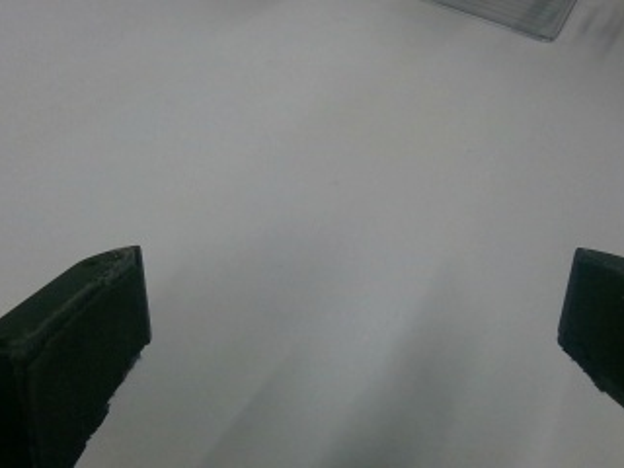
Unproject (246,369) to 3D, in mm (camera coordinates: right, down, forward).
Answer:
(-22, 46, 142)

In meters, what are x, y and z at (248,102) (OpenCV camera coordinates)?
(-0.034, -0.072, 0.230)

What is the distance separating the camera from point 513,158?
21.5 cm

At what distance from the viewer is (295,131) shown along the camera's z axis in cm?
21.8

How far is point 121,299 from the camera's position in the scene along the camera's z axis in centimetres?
7.8

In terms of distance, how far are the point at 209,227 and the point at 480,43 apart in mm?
228

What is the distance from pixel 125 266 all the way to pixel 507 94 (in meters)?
0.244

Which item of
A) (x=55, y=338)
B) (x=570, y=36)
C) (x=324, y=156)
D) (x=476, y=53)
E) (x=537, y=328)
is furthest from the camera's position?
(x=570, y=36)

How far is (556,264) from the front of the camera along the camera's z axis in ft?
0.579

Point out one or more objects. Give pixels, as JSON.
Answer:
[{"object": "clear tray", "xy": [511, 16]}]

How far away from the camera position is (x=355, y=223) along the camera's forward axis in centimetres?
18.3

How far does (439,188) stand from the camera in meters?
0.199

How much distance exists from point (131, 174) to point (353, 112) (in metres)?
0.118

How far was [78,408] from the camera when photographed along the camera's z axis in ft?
0.215

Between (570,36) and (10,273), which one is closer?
(10,273)

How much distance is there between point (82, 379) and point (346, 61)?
23.9 cm

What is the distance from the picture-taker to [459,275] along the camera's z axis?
0.170 m

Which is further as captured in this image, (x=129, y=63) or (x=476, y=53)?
(x=476, y=53)
